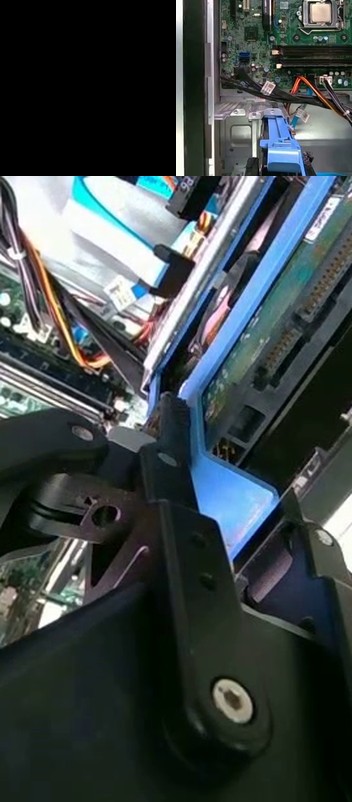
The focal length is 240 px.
How far is the blue rail at pixel (281, 151) from where the picture was taken? Answer in centimeters. Format: JSON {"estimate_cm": 12.3}
I'm wondering how far the blue rail at pixel (281, 151) is from the spot at pixel (334, 134). Answer in centimeters. Format: JSON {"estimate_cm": 29.4}
How far into the scene is the spot at pixel (275, 96), counting from the camera? Answer in centimeters. Format: JSON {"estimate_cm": 30.9}
Estimate the distance between the camera and the spot at pixel (327, 165). Answer in centimeters. Format: JSON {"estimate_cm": 39.5}
At what distance from the camera does the spot at pixel (310, 43) appear? Answer in centimeters. Format: JSON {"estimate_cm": 36.6}
So how far is the spot at pixel (310, 43) from the spot at pixel (345, 84)? Answer in centimeters. Format: JSON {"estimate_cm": 8.4}
Check which of the spot at pixel (271, 160) and the spot at pixel (345, 84) is farther from the camera. Format: JSON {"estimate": "spot at pixel (345, 84)"}
